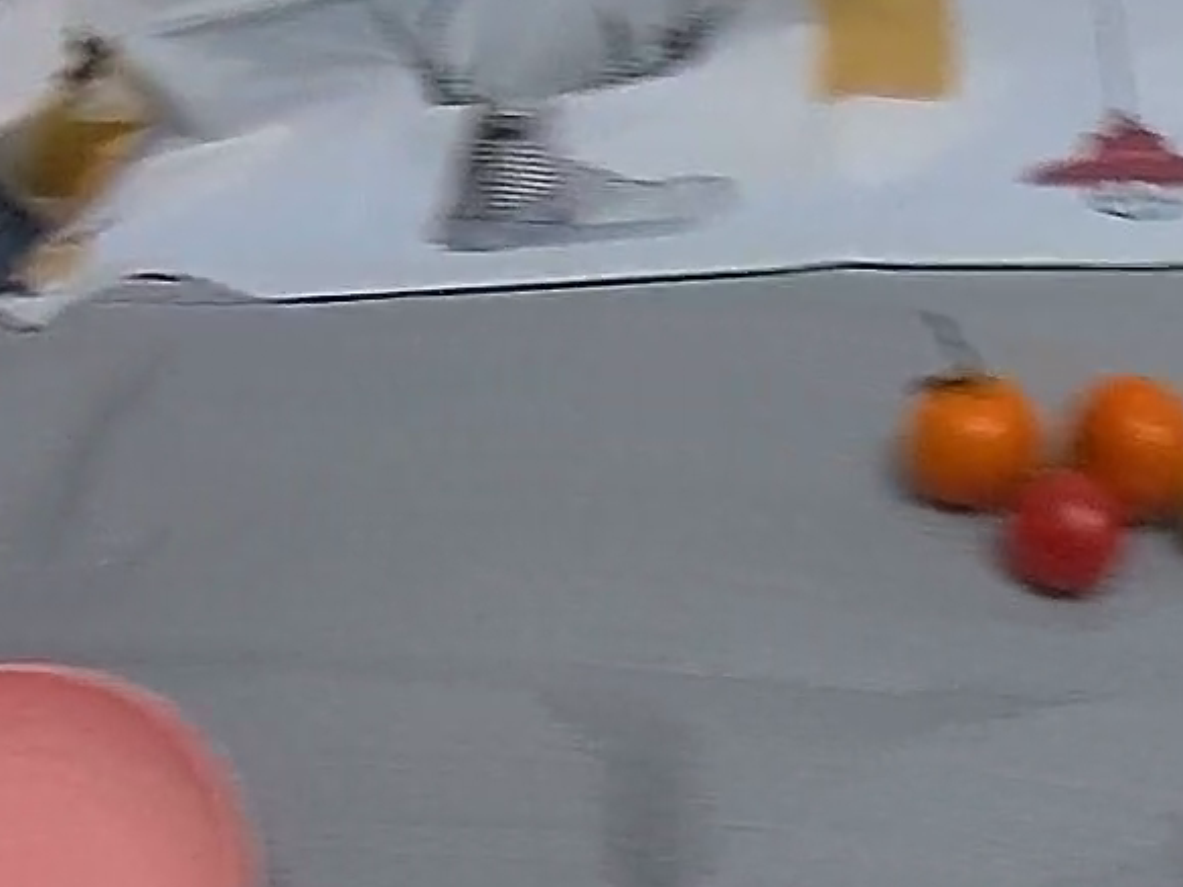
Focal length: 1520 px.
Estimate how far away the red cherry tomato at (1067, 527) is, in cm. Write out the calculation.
True size ~ 3.3 cm
Opposite edges: (1037, 588), (1093, 478)
Size in pixels = sqrt((1093 - 1037)**2 + (588 - 478)**2) = 123 px
Depth = focal length * true size / size in pixels = 1520 * 3.3 / 123 = 40.8 cm
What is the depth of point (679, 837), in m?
0.344
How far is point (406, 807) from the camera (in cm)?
37.0
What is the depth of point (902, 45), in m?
0.618
